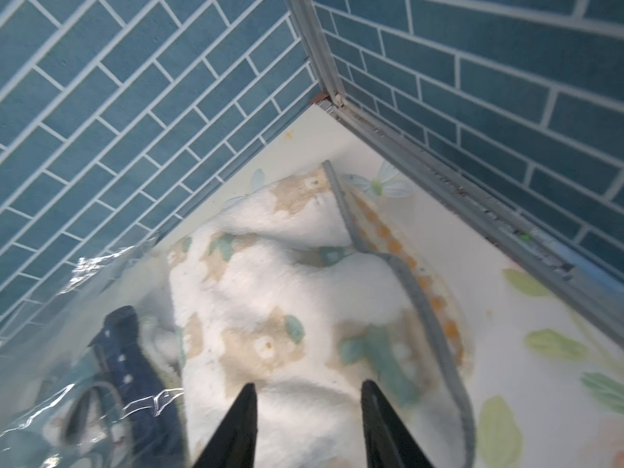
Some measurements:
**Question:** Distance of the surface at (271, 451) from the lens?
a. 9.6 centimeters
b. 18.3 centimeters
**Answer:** b.

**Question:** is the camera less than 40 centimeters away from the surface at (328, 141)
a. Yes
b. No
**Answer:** b.

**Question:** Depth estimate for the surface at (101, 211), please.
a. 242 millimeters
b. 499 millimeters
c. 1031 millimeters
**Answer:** b.

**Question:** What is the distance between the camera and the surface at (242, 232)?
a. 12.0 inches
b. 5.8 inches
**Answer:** a.

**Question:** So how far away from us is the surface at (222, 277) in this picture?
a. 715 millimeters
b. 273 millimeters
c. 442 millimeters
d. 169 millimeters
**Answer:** b.

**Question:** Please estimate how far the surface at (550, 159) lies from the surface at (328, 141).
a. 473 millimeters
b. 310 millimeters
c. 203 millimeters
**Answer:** b.

